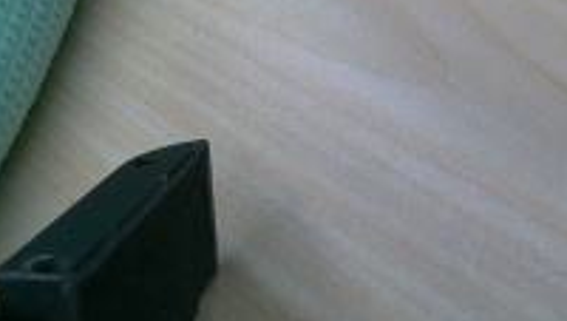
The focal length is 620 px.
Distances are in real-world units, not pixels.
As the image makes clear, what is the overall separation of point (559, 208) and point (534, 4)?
0.04 metres

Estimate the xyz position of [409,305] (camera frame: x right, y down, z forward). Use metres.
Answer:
(0.020, 0.023, 0.098)

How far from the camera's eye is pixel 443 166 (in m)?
0.11

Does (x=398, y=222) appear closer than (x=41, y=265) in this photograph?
No

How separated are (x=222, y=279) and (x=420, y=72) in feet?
0.17

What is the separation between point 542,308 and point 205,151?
5.7 centimetres

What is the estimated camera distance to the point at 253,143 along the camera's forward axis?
11.5cm

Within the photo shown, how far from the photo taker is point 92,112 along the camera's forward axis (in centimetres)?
12.4

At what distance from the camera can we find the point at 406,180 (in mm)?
107

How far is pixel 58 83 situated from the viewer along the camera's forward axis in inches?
5.08

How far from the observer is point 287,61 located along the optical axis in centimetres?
12.2

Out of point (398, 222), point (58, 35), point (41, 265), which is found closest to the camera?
point (41, 265)

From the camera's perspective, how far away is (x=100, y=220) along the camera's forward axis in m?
0.07

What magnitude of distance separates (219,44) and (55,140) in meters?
0.04

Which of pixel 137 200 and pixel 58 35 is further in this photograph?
pixel 58 35

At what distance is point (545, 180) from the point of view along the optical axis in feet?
0.33

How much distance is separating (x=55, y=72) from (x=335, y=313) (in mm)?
74

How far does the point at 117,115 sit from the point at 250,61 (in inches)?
1.05

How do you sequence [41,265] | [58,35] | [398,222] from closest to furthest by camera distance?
[41,265], [398,222], [58,35]

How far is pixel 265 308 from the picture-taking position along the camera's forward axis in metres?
0.10

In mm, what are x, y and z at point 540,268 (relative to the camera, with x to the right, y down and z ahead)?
(42, 18, 96)

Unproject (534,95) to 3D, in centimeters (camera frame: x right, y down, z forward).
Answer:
(4.7, -1.2, 10.9)

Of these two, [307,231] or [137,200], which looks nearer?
[137,200]
